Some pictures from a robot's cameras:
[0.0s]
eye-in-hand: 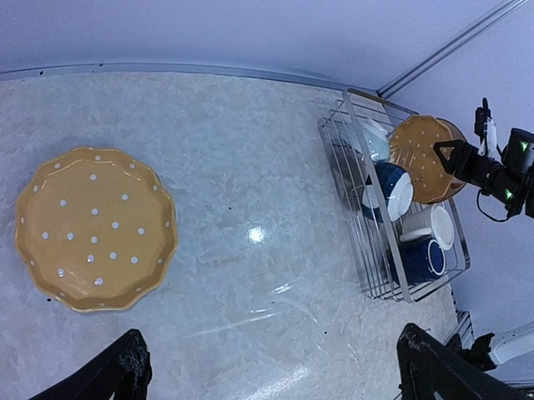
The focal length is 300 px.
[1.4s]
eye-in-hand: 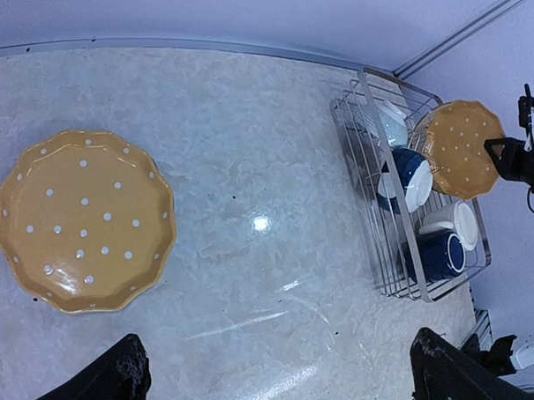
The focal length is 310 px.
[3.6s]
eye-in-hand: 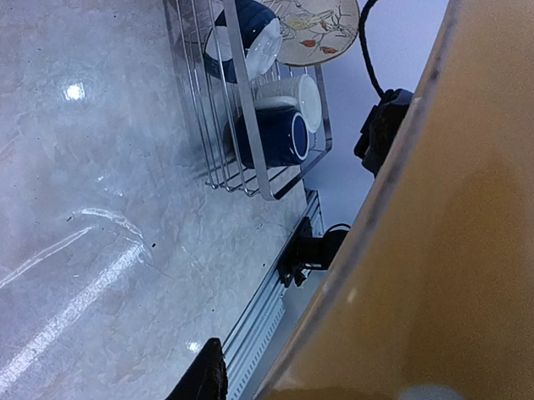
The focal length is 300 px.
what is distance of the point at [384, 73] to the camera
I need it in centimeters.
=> The distance between the lens and the point at [384, 73] is 60.9 cm.
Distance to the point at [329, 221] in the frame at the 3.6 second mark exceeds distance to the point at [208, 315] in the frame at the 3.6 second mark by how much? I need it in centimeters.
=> The range offset of the point at [329, 221] in the frame at the 3.6 second mark beyond the point at [208, 315] in the frame at the 3.6 second mark is 48.6 cm.
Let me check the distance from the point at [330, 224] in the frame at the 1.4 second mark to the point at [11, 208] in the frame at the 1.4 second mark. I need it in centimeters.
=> The direct distance between the point at [330, 224] in the frame at the 1.4 second mark and the point at [11, 208] in the frame at the 1.4 second mark works out to 43.1 cm.
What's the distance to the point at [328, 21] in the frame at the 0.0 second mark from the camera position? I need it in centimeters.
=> In camera coordinates, the point at [328, 21] in the frame at the 0.0 second mark has a depth of 49.3 cm.
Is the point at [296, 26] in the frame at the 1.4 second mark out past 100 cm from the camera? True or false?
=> false
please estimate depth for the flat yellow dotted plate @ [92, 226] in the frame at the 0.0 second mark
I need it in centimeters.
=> From where the picture was taken, the flat yellow dotted plate @ [92, 226] in the frame at the 0.0 second mark is about 29.3 cm away.
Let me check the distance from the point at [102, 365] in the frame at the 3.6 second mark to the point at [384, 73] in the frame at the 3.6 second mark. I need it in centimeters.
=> Measured in 3D, the distance from the point at [102, 365] in the frame at the 3.6 second mark to the point at [384, 73] in the frame at the 3.6 second mark is 73.3 cm.
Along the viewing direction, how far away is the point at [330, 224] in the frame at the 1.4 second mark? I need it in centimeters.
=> From the look of it, the point at [330, 224] in the frame at the 1.4 second mark is 48.3 cm from the camera.
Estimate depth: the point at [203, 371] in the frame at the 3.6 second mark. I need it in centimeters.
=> From where the picture was taken, the point at [203, 371] in the frame at the 3.6 second mark is about 7.1 cm away.
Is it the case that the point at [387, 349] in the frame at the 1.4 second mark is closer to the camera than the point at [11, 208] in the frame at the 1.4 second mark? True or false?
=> false
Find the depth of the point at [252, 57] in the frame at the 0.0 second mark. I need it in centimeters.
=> The point at [252, 57] in the frame at the 0.0 second mark sits 54.8 cm from the camera.
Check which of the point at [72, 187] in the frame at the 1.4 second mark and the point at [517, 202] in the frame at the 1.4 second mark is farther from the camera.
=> Between the point at [72, 187] in the frame at the 1.4 second mark and the point at [517, 202] in the frame at the 1.4 second mark, the more distant from the lens is the point at [517, 202] in the frame at the 1.4 second mark.
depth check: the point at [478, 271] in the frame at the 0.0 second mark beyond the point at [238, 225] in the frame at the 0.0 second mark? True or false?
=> true
